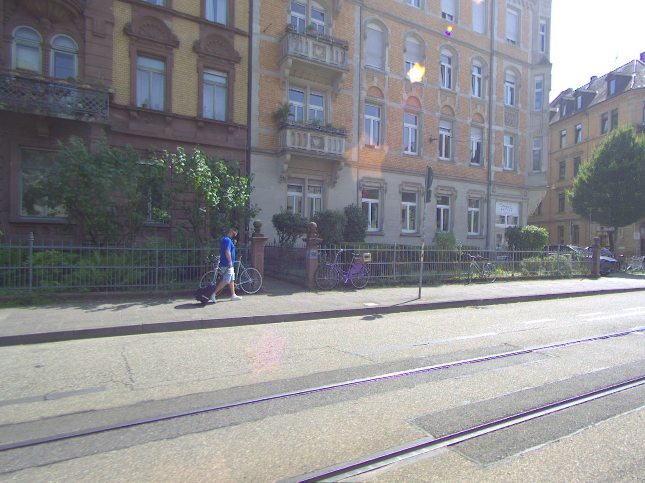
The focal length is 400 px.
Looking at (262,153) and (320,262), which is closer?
(320,262)

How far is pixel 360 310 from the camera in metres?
9.15

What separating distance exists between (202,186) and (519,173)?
21865 mm

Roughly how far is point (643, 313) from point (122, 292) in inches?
468

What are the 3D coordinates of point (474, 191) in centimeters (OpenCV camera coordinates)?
(907, -286, 2337)

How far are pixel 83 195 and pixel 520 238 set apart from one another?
19.4 meters

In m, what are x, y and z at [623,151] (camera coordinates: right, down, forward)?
(19.19, -5.56, 24.80)

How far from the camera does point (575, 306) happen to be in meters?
9.68

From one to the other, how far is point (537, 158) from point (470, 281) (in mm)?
15679

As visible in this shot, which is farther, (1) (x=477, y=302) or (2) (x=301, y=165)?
(2) (x=301, y=165)

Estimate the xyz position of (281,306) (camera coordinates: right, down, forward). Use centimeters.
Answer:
(-89, 139, 881)

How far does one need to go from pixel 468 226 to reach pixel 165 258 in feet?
60.3

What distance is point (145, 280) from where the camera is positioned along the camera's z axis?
10.6m

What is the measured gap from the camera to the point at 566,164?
43891 millimetres

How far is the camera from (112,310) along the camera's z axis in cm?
798

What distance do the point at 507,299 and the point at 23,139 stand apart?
16019mm

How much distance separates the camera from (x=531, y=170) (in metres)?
25.2

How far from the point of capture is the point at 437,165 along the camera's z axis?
71.4 feet

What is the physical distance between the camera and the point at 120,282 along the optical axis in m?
9.45

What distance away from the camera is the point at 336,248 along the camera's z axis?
42.8 ft

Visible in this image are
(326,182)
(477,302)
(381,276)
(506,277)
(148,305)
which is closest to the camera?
(148,305)

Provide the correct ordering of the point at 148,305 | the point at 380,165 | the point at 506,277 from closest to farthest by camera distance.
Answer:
1. the point at 148,305
2. the point at 506,277
3. the point at 380,165

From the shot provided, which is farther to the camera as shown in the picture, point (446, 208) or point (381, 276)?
point (446, 208)
